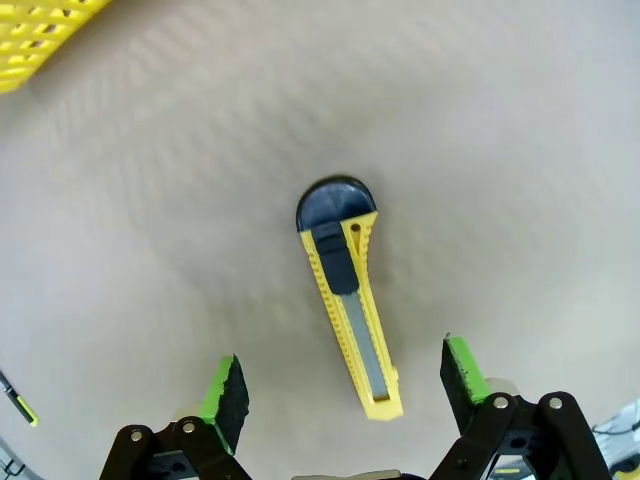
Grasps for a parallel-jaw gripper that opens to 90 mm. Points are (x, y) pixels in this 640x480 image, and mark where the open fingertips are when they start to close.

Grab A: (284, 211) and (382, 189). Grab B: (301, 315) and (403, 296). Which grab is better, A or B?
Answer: B

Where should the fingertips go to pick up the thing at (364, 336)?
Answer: [[312, 324], [400, 311]]

